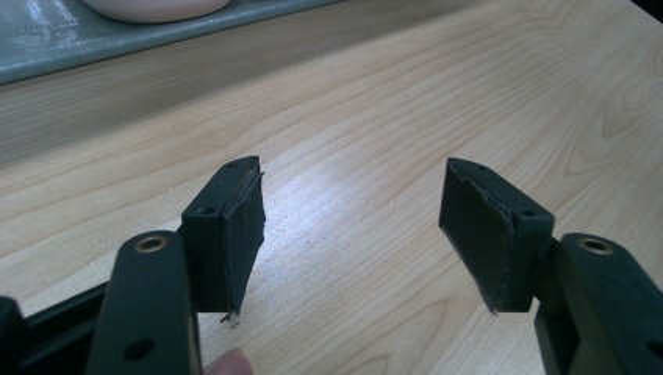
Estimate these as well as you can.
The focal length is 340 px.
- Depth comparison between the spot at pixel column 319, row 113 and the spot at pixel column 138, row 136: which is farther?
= spot at pixel column 319, row 113
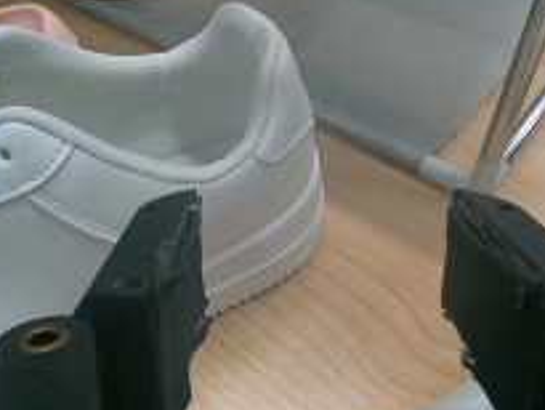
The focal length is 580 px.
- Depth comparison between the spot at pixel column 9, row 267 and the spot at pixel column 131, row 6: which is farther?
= spot at pixel column 131, row 6
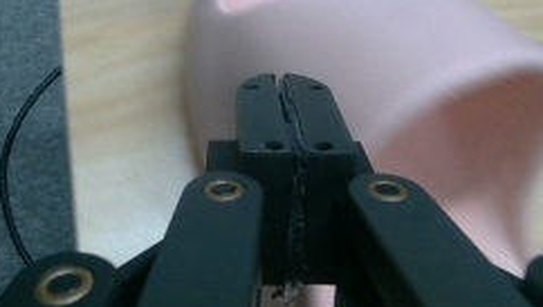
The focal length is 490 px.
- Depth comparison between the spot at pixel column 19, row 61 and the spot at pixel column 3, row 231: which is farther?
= spot at pixel column 19, row 61
